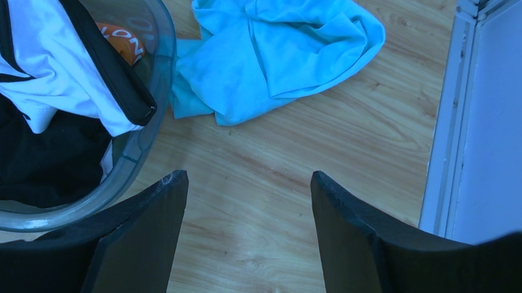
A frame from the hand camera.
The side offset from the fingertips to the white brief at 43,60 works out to 0.170 m to the left.
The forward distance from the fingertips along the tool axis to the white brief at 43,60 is 0.127 m.
